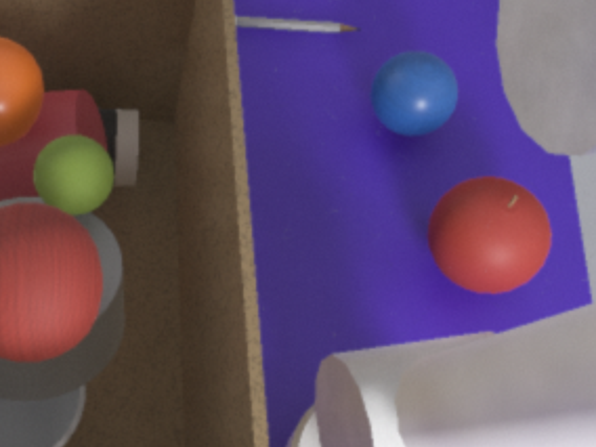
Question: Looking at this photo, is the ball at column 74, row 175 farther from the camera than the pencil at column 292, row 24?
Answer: No

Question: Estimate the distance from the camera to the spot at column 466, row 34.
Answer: 34.0 inches

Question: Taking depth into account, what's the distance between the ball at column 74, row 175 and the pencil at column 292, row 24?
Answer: 14.7 inches

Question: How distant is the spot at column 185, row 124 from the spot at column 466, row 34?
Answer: 12.1 inches

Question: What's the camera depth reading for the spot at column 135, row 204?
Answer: 27.5 inches

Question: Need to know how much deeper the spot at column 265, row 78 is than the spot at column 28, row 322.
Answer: 15.0 inches

